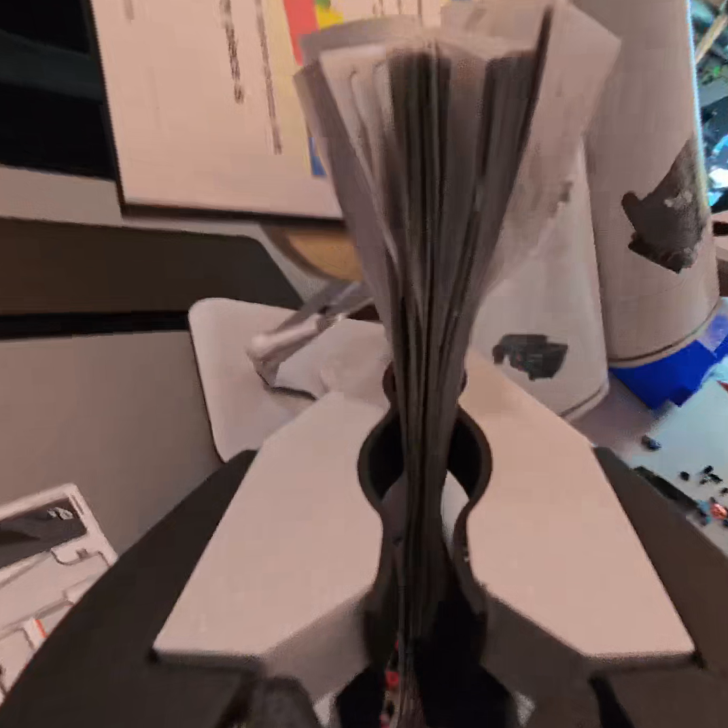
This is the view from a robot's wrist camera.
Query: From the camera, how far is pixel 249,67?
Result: 19.2 centimeters.
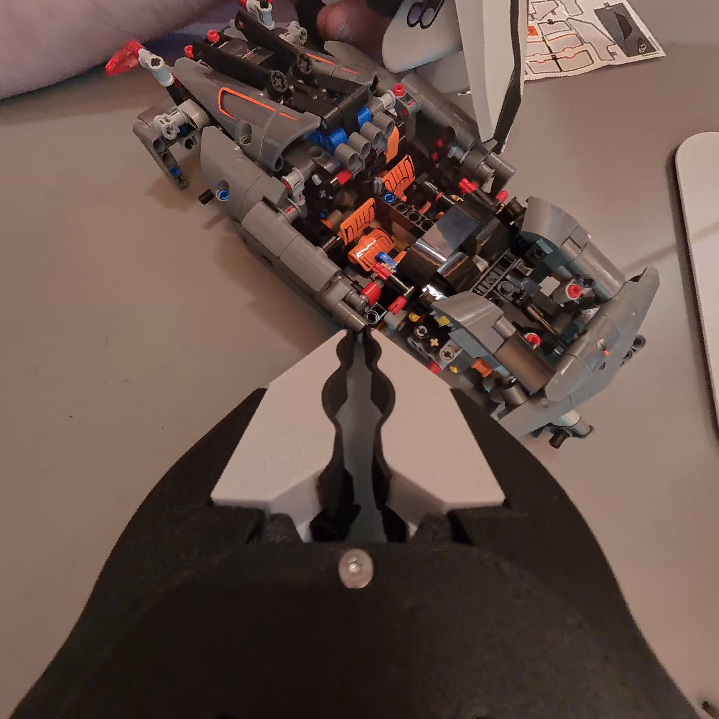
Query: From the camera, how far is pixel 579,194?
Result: 19.5 centimeters.
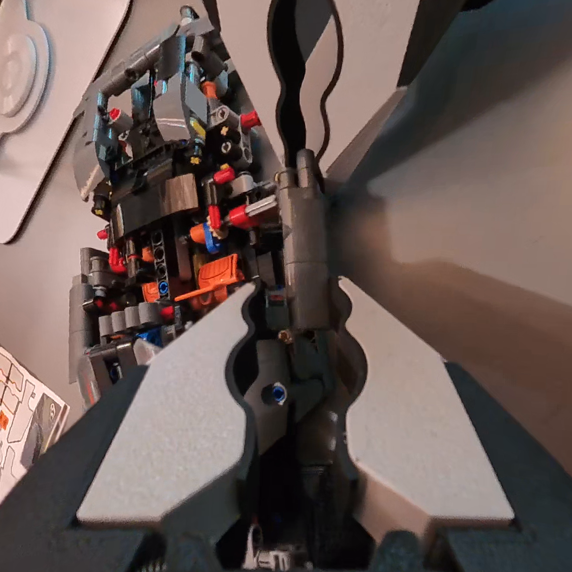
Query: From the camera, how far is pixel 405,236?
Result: 16.7 centimeters.
